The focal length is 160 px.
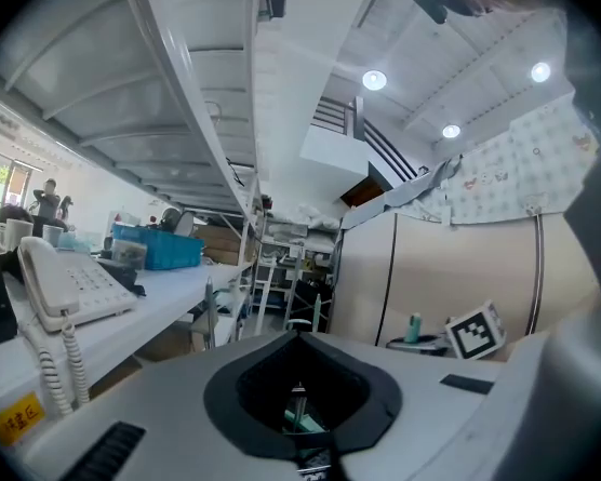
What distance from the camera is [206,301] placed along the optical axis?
0.487 m

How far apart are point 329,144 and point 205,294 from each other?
2.463 meters

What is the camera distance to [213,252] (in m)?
1.224

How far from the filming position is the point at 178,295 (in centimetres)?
33.3

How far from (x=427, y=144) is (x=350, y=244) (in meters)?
6.257

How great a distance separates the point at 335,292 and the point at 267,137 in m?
2.420

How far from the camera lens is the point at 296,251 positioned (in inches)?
119.01

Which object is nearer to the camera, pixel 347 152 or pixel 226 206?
pixel 226 206

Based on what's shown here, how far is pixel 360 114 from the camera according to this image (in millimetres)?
2539

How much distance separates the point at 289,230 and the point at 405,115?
543.1 cm

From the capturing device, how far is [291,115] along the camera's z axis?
4.728 ft

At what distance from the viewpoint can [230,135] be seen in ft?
3.020

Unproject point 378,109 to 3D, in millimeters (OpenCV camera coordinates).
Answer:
(2478, -4199, 4155)

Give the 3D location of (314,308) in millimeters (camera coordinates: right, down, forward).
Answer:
(166, 831, 1889)

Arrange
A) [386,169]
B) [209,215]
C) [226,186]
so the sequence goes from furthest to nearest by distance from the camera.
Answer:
[386,169] > [209,215] > [226,186]

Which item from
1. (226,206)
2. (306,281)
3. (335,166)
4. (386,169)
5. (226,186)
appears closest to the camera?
(226,186)

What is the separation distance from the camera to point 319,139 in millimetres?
2184

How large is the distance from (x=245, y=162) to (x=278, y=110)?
2.349 feet

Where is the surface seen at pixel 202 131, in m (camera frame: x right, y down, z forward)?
(-0.220, -0.250, 0.301)

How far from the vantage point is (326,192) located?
3156 millimetres

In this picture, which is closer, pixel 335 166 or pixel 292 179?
pixel 335 166

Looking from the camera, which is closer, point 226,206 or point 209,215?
point 226,206

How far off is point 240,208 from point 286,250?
2.129 metres
